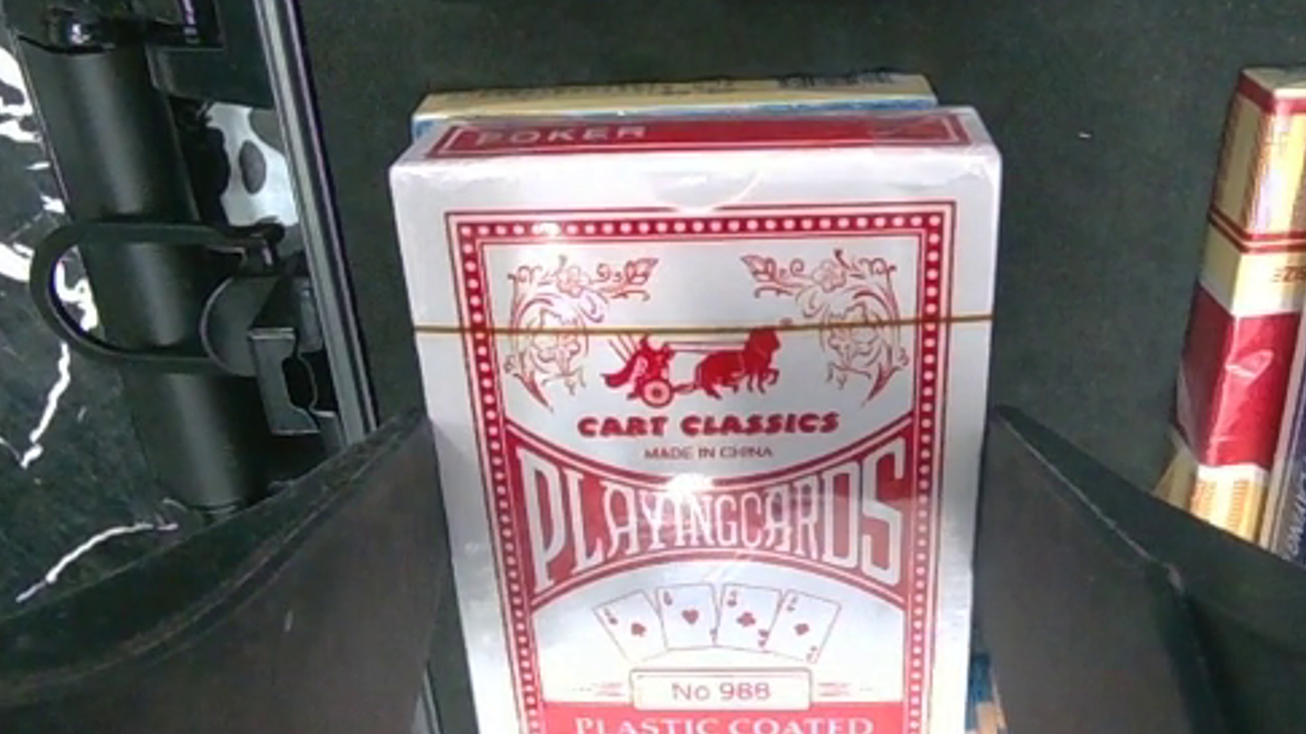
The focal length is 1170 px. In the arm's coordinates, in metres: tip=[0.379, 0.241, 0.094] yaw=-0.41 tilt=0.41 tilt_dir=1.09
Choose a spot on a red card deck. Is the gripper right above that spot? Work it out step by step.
Red card deck: pixel (702, 280)
Where the gripper would land: (710, 421)
Gap right in the image ~ 0.000 m
Gap up in the image ~ 0.026 m
Image right, in the arm's axes = (cos(yaw), sin(yaw)) = (cos(-0.41), sin(-0.41)) = (0.917, -0.399)
Image up, in the arm's axes = (-sin(yaw), cos(yaw)) = (0.399, 0.917)
Move = gap right * image right + gap up * image up = 0.000 * (0.917, -0.399) + 0.026 * (0.399, 0.917) = (0.010, 0.024) m
Target = tip + move = (0.379, 0.241) + (0.010, 0.024) = (0.389, 0.265) m
Length of the move = sqrt(0.010**2 + 0.024**2) = 0.026 m
Lined up (within 0.02 m)? 0.026 >= 0.02, so no
